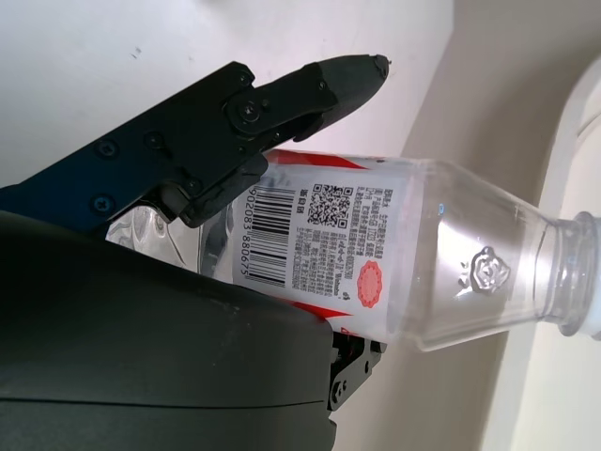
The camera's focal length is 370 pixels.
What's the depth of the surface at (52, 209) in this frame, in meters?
It's about 0.063 m away.
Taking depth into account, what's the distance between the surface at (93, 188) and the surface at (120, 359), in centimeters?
I'd say 3.2 cm.
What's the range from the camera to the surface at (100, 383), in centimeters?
I'd estimate 5.2 cm.
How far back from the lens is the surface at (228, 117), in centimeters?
About 8.0 cm from the camera.
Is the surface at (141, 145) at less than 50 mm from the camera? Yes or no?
No
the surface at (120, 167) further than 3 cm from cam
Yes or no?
Yes
